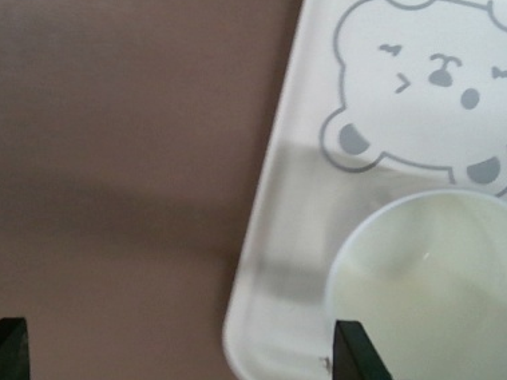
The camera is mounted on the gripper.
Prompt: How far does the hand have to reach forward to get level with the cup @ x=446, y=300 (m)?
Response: 0.07 metres

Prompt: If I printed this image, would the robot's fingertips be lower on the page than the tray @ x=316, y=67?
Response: yes

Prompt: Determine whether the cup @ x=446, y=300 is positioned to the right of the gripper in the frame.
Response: yes

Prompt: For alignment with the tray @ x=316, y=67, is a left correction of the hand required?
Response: no

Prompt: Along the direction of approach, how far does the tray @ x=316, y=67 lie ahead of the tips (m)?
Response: 0.08 metres

